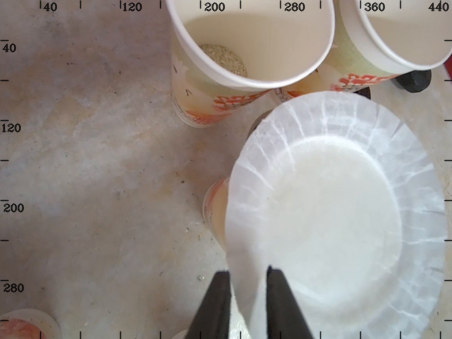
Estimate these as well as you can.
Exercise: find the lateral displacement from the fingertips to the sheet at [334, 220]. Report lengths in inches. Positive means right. 1.6
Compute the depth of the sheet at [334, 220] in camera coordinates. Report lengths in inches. 5.0
